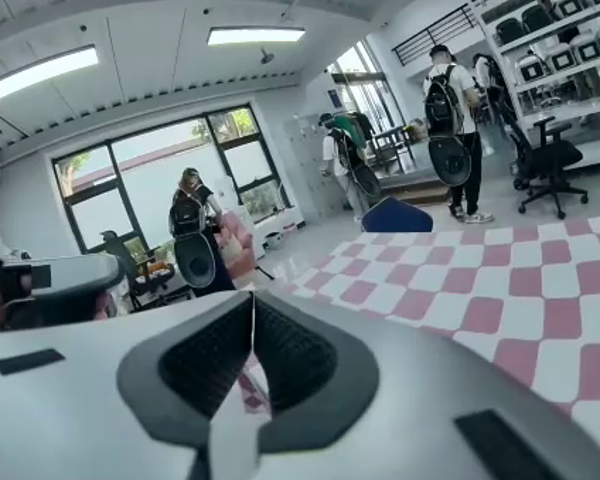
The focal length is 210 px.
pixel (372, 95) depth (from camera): 4863mm.
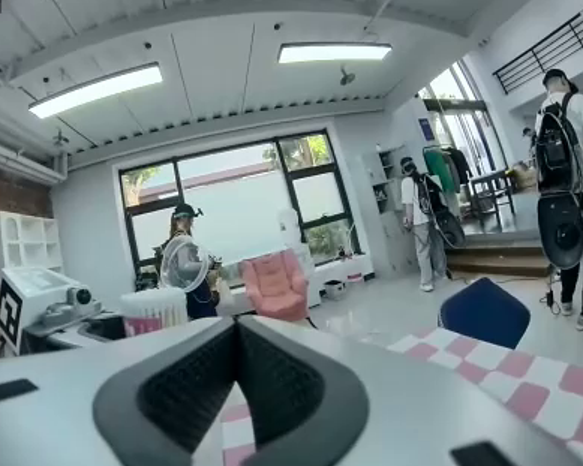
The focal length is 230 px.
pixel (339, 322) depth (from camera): 2485mm.
